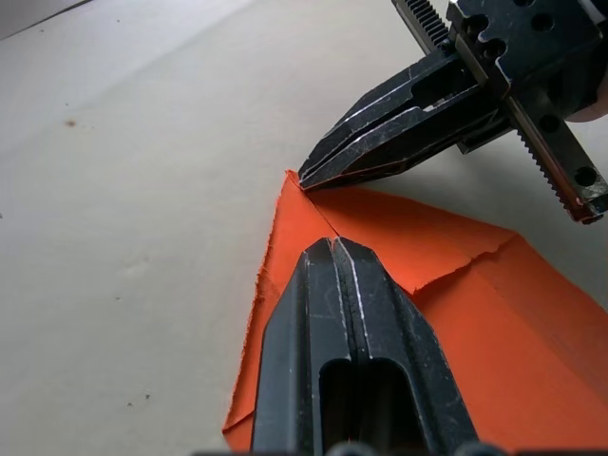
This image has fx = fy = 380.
Looking through the camera, the spot at pixel (490, 282) is about 5 inches away.
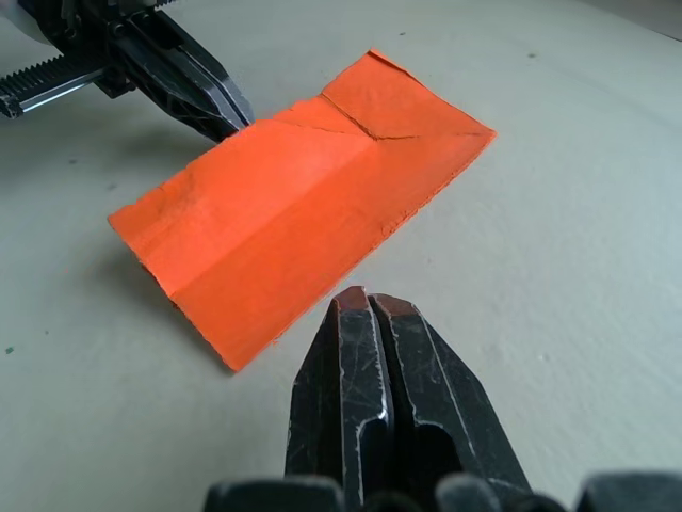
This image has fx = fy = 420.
Looking through the camera, the paper at (288, 225) is about 7 inches away.
